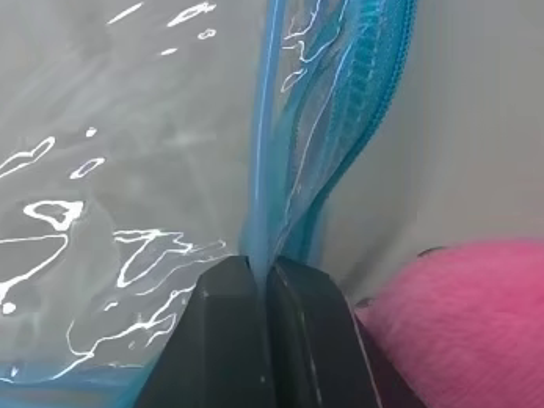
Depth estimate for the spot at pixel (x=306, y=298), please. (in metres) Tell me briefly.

Roughly 0.074 meters from the viewpoint.

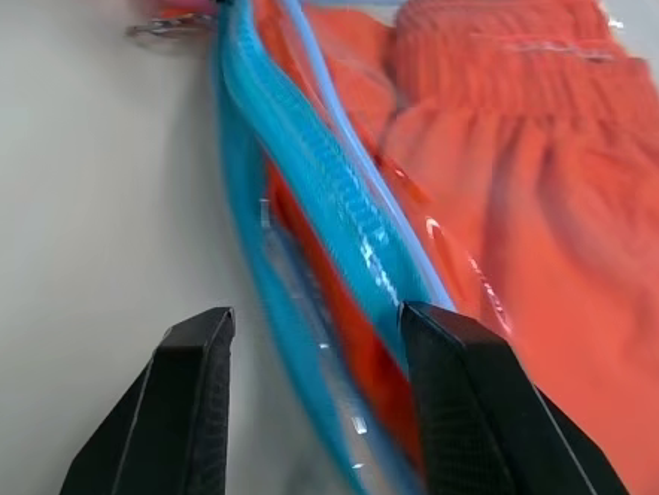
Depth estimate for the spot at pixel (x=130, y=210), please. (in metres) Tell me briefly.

Roughly 0.160 meters from the viewpoint.

